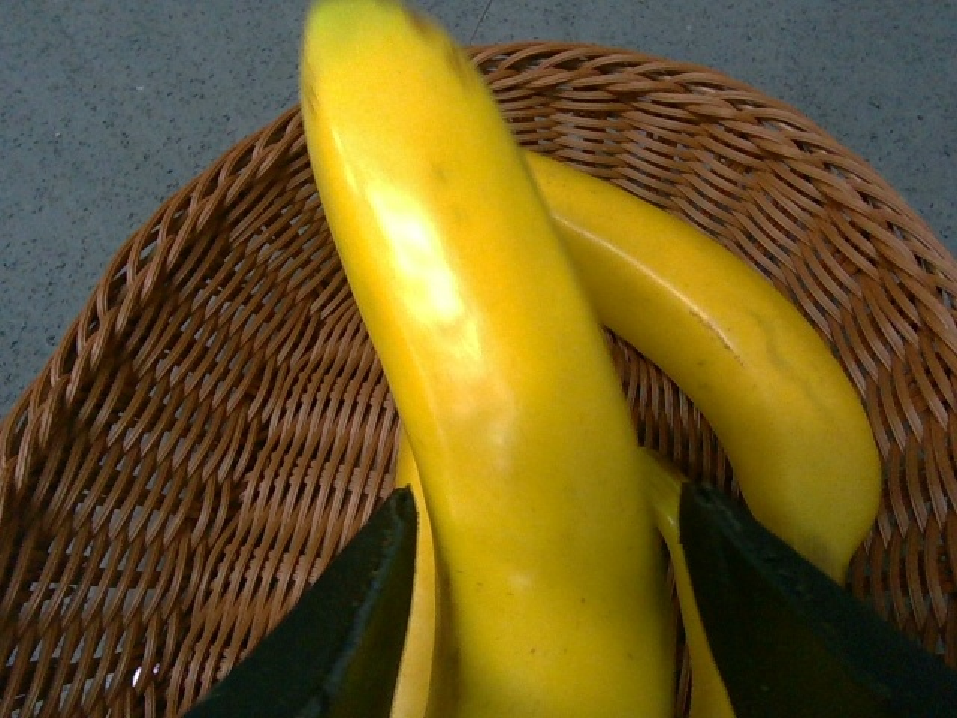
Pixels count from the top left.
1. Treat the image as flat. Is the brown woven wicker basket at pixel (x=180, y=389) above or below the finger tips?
Above
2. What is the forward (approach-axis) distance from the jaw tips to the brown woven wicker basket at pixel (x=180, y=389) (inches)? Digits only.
3.4
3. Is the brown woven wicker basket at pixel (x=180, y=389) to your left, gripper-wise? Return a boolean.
True
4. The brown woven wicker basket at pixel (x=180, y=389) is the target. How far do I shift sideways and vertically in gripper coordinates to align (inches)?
left: 4.1 / down: 1.3
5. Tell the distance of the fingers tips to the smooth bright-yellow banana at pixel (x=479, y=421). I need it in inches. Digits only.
0.8
